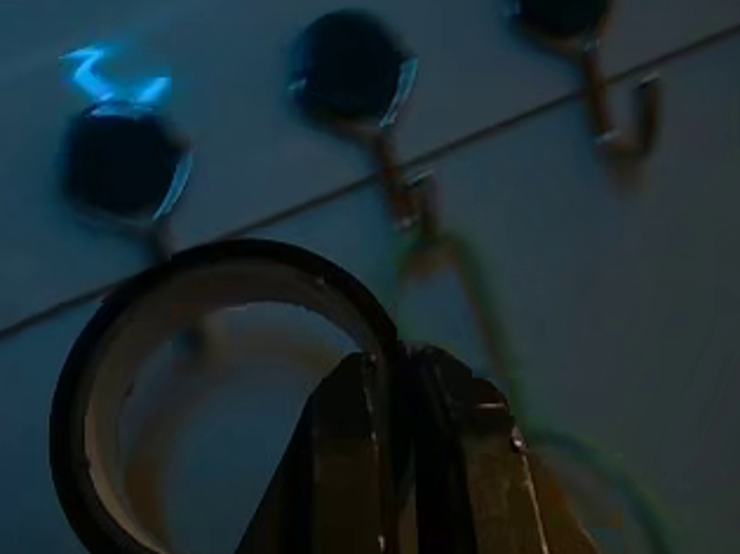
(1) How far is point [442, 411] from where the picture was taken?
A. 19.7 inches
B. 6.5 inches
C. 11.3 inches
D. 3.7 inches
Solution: D
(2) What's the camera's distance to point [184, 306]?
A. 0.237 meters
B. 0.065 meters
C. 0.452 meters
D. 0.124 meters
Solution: D
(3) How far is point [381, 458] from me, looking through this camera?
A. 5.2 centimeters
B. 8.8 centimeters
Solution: B
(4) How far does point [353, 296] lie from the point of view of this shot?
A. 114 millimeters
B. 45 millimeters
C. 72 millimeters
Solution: A
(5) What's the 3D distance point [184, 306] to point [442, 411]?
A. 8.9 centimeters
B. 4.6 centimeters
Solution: B
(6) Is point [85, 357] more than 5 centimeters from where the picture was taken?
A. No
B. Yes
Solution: B
